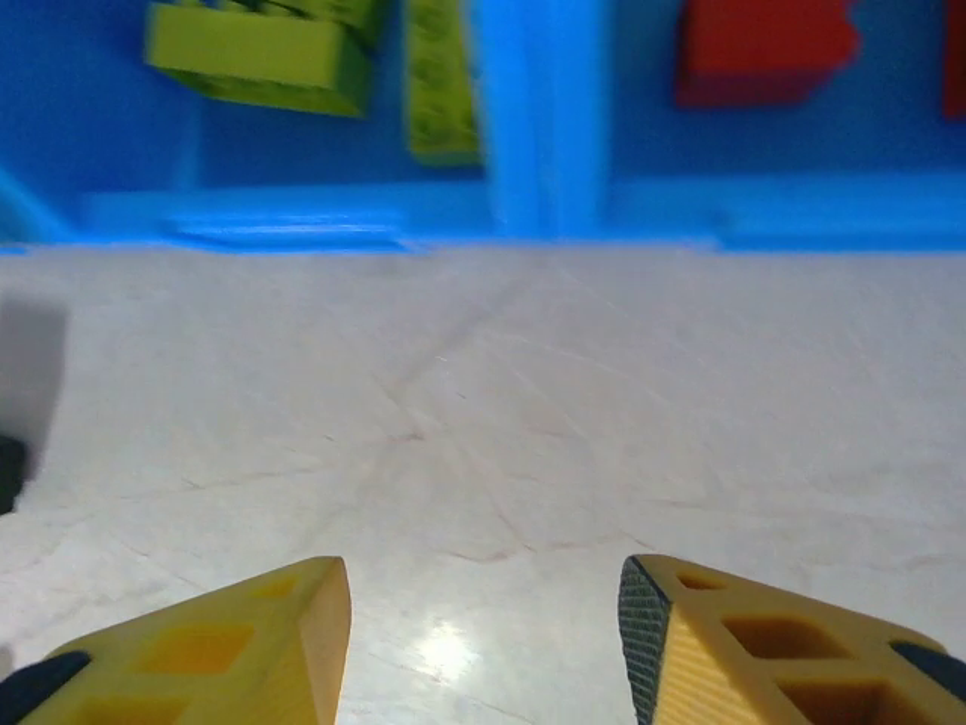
To be in line with the red lego @ (755,46), the fingertips should slide 2.8 inches to the right.
Along the tool axis, the red lego @ (755,46) sits beyond the tool tip by 4.3 inches.
